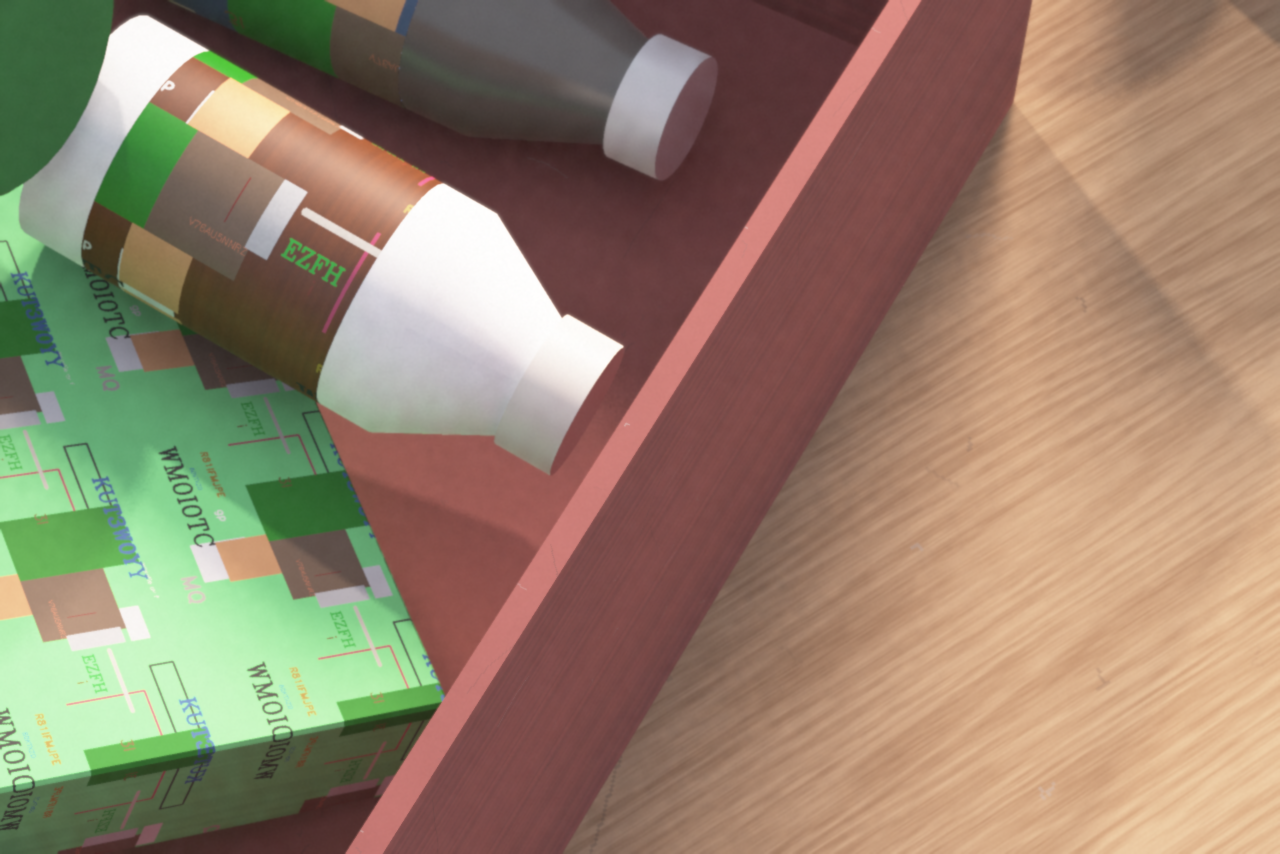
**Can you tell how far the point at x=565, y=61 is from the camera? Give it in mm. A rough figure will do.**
Around 725 millimeters.

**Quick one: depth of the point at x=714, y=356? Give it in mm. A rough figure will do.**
I'd estimate 606 millimeters.

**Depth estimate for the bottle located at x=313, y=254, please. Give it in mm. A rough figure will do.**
Its depth is about 643 millimeters.

